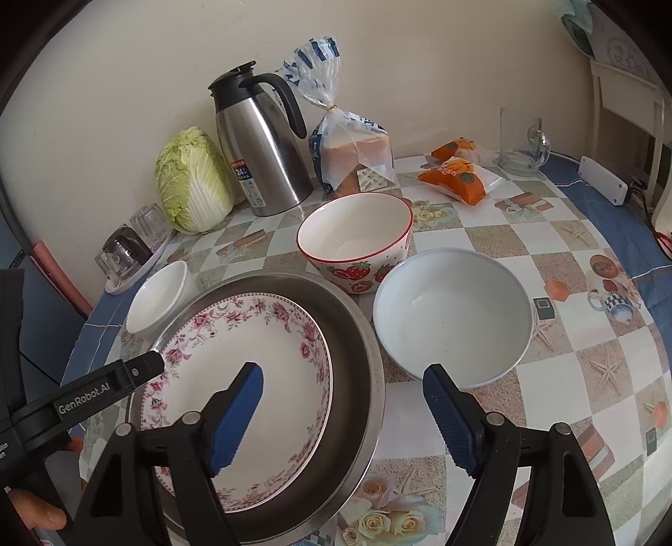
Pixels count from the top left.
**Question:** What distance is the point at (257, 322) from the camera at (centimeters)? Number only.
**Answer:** 22.0

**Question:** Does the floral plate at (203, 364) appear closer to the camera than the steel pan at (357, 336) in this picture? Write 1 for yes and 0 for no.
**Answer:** 0

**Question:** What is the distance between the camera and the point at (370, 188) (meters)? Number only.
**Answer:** 0.391

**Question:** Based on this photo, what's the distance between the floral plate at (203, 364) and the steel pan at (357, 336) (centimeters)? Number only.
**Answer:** 15.3

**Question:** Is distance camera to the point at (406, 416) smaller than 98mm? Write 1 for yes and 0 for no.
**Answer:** 0

